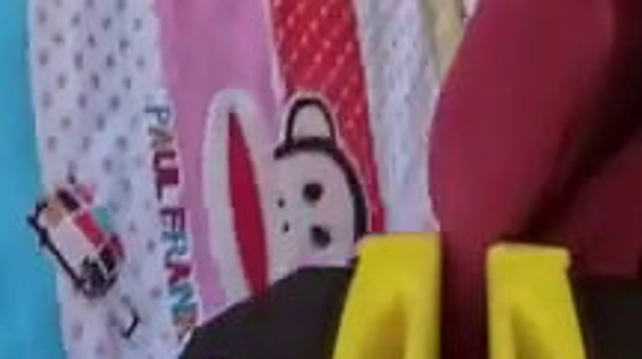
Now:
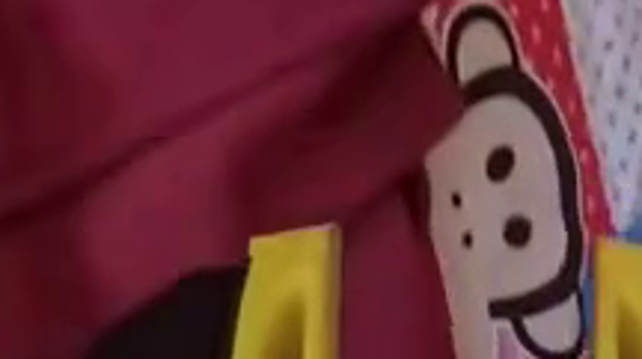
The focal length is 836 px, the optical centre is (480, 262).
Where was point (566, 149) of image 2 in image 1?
[359, 195]
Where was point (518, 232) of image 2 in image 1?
[318, 231]
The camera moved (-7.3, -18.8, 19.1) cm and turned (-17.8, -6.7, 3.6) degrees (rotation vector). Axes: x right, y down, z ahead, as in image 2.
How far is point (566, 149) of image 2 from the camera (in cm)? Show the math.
In image 1: (359, 195)
Lens distortion: small
With the camera's turn undone = (359, 195) rotated by (17.8, 6.7, -3.6) degrees = (440, -75)
Shift in y = -75 - 149 = -224 px
Pixels from centre = -75 - 262 = -337 px
Depth = (focal length * move down - pixels from centre * move ahead) / shift = (836 * (-18.8) - (-337) * 19.1) / (-224) = (-15716.8 - (-6436.7)) / (-224) = -9280.1 / (-224) = 41.4 cm
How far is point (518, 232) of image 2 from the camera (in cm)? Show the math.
In image 1: (318, 231)
Lens distortion: small
With the camera's turn undone = (318, 231) rotated by (17.8, 6.7, -3.6) degrees = (402, -30)
Shift in y = -30 - 232 = -262 px
Pixels from centre = -30 - 262 = -292 px
Depth = (focal length * move down - pixels from centre * move ahead) / shift = (836 * (-18.8) - (-292) * 19.1) / (-262) = (-15716.8 - (-5577.2)) / (-262) = -10139.6 / (-262) = 38.7 cm
